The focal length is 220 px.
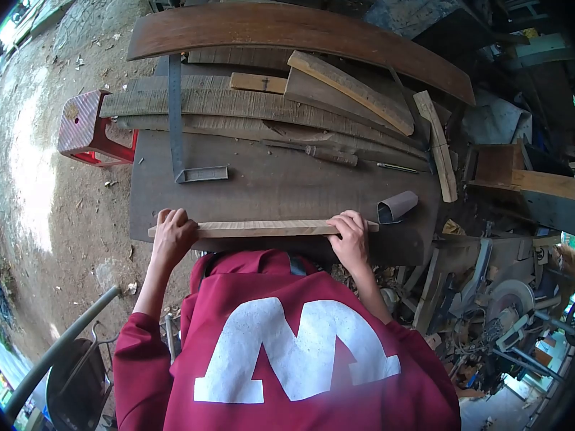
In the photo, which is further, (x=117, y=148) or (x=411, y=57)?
(x=117, y=148)

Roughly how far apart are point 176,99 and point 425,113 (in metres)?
0.592

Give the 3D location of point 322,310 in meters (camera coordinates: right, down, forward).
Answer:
(0.040, 0.108, 0.234)

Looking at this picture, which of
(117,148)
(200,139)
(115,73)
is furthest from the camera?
(115,73)

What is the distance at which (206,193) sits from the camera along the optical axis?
0.449 m

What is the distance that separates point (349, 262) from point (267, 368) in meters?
0.276

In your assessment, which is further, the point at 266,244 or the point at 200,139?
the point at 266,244

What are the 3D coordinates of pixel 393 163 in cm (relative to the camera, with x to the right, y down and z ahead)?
(26.9, -13.2, 50.4)

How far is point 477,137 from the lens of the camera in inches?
58.81

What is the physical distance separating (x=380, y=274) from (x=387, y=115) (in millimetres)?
1332

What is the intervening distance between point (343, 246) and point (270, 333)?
0.813 ft

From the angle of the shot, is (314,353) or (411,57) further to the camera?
(411,57)

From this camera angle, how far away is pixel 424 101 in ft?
1.429

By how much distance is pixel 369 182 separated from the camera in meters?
0.515

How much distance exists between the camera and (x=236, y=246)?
454 millimetres

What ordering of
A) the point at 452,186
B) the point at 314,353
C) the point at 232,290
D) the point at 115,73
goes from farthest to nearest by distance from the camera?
the point at 115,73
the point at 452,186
the point at 232,290
the point at 314,353

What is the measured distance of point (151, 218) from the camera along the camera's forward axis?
0.434 meters

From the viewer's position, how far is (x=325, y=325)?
0.695 feet

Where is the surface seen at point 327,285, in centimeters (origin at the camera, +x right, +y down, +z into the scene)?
(5.8, 10.1, 30.5)

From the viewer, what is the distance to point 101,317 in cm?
112.3

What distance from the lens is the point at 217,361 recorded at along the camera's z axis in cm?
15.3

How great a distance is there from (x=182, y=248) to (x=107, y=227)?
1.230 m

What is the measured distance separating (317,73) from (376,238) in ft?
1.391
